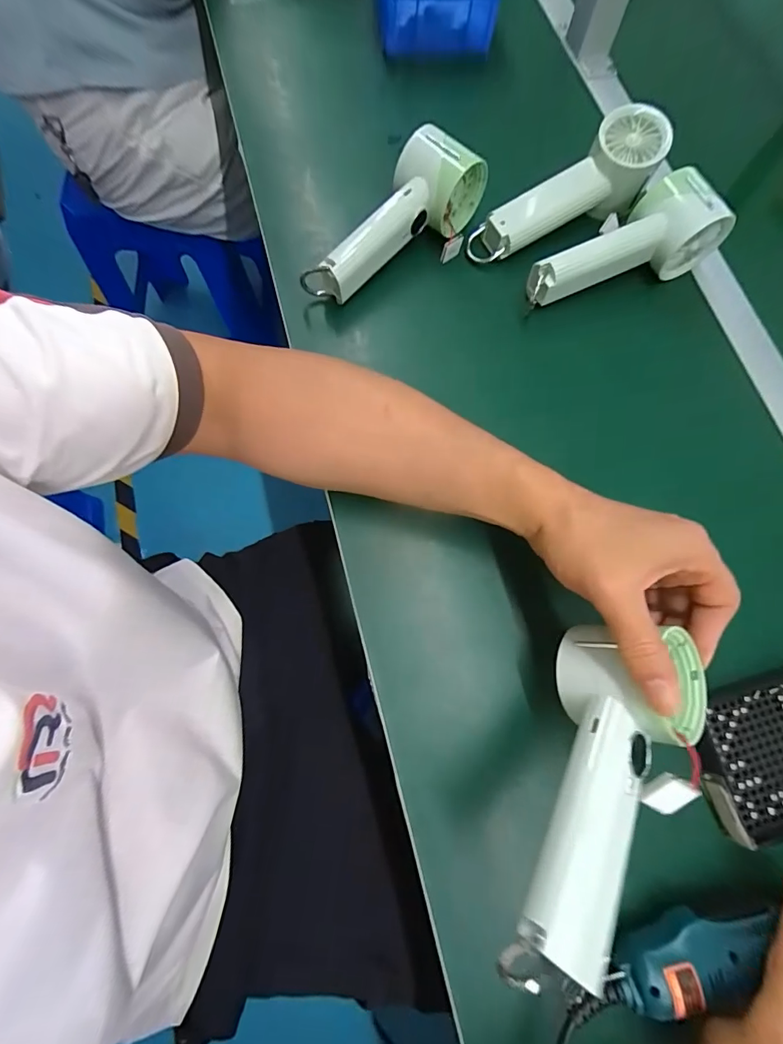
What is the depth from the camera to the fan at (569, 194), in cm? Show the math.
Edges: (481, 265), (663, 112)
True span across the view: about 22.4 cm
Span in pixels = sqrt((663 - 481)^2 + (265 - 112)^2) = 238 px
Focal length: about 440 px
Distance = focal length * true span / span in pixels = 440 * 22.4 / 238 = 41.4 cm
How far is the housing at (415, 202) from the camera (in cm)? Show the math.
Edges: (464, 146), (339, 305)
True span across the view: about 18.0 cm
Span in pixels = sqrt((464 - 339)^2 + (305 - 146)^2) = 202 px
Distance = focal length * true span / span in pixels = 440 * 18.0 / 202 = 39.2 cm
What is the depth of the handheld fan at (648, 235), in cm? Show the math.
Edges: (531, 307), (711, 185)
True span across the view: about 19.4 cm
Span in pixels = sqrt((711 - 531)^2 + (307 - 185)^2) = 217 px
Distance = focal length * true span / span in pixels = 440 * 19.4 / 217 = 39.3 cm
